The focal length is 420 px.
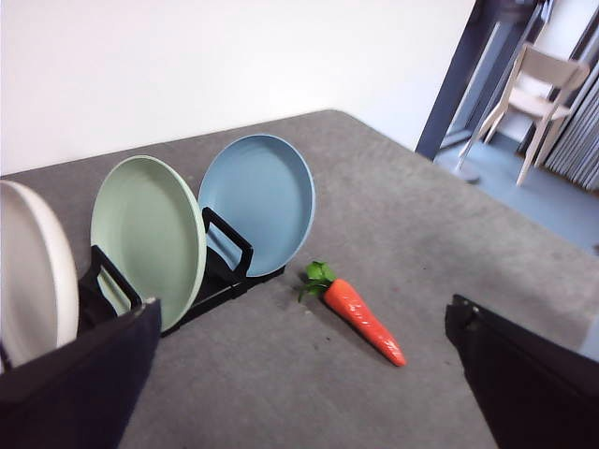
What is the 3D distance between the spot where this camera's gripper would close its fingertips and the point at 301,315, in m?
0.460

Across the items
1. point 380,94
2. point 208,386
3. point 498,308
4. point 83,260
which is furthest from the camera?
point 380,94

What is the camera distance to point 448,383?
82 mm

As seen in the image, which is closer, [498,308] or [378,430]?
[378,430]

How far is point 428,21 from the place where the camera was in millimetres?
1279

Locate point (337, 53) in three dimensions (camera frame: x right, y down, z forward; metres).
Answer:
(0.079, -0.437, 1.084)

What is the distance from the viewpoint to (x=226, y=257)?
0.607 metres

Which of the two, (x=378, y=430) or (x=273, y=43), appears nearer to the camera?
(x=378, y=430)

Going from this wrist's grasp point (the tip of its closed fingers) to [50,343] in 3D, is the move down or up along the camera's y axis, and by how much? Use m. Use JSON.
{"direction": "down", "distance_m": 0.083}

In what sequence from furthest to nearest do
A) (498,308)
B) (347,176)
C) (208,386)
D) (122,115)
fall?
(347,176), (122,115), (498,308), (208,386)

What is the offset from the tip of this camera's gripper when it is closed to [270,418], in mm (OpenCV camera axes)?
(-38, 181, 326)

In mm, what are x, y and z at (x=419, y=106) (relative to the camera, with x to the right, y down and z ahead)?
(413, -434, 1552)

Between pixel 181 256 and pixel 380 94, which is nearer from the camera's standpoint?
pixel 181 256

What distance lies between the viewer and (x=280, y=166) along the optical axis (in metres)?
0.596

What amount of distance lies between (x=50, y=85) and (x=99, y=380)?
72.8 cm

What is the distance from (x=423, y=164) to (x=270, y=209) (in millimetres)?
555

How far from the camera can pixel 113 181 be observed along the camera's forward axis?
516 millimetres

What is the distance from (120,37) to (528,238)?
0.836 m

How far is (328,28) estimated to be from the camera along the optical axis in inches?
39.84

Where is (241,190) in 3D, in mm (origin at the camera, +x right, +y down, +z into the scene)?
(-96, -52, 625)

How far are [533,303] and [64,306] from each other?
678mm

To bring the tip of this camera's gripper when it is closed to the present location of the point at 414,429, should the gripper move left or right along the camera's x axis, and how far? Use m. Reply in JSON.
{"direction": "right", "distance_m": 0.024}

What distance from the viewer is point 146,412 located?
6.9 centimetres

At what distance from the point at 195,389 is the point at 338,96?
117.8cm

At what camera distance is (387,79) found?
130.3cm

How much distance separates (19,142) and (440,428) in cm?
78.5

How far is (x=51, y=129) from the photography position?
702mm
